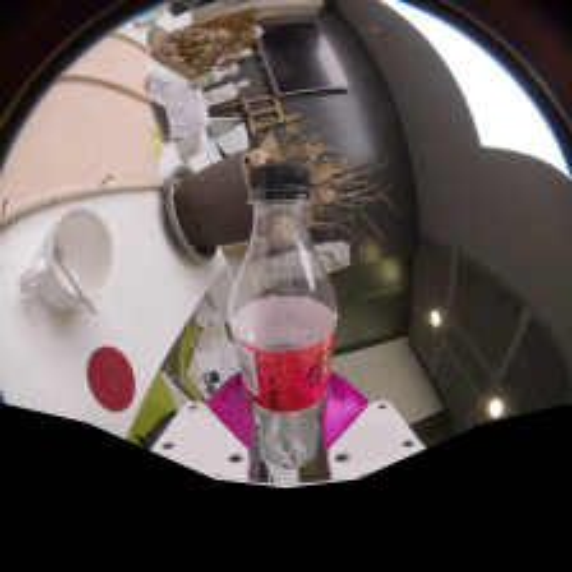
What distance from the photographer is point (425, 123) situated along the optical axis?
1514mm

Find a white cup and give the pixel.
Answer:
(70, 256)

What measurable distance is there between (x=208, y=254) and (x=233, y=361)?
84.8 cm

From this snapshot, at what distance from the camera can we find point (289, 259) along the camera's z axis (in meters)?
0.086

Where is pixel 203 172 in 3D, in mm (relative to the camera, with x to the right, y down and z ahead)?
(-197, -263, 448)

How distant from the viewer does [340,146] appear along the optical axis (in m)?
2.126

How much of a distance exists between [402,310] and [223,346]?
3.222 meters

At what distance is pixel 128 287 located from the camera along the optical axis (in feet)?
0.945

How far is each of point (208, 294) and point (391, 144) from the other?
273.2 centimetres

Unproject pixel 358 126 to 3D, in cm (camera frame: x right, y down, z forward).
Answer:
(82.5, -183.0, 198.9)

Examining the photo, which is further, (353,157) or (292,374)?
(353,157)

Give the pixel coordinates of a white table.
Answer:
(65, 358)

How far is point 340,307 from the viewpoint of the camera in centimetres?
335.0

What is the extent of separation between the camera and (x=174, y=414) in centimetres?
56.4

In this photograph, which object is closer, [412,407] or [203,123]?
[203,123]

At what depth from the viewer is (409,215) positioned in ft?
8.157

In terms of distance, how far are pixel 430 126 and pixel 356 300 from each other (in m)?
2.667

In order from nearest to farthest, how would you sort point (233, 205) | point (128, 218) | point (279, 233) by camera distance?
point (279, 233) < point (128, 218) < point (233, 205)

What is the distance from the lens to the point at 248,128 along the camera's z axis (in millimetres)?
1970

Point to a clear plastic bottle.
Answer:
(284,302)

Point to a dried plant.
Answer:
[307, 169]
